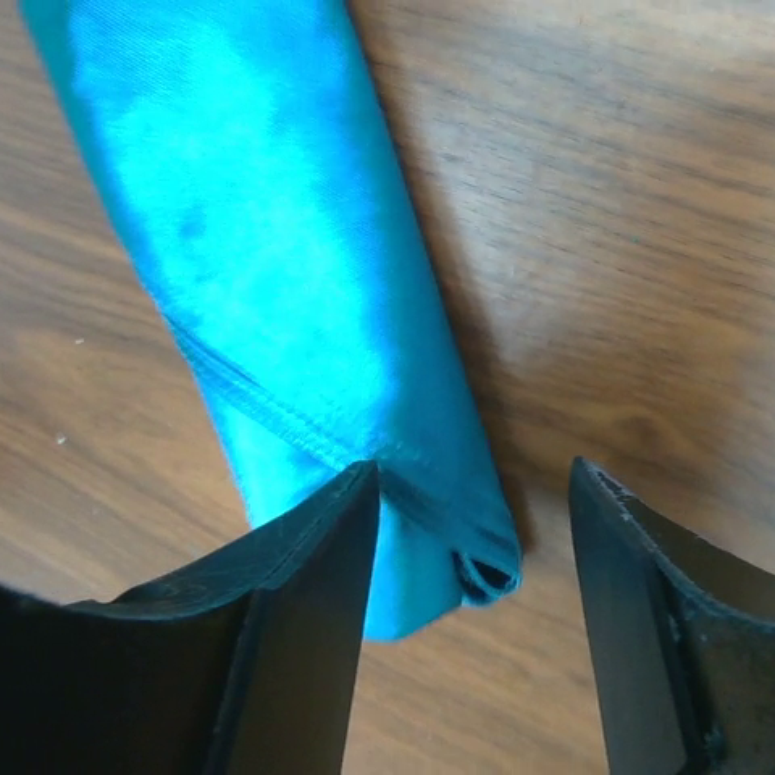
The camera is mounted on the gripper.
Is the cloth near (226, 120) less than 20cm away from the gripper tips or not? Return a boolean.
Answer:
true
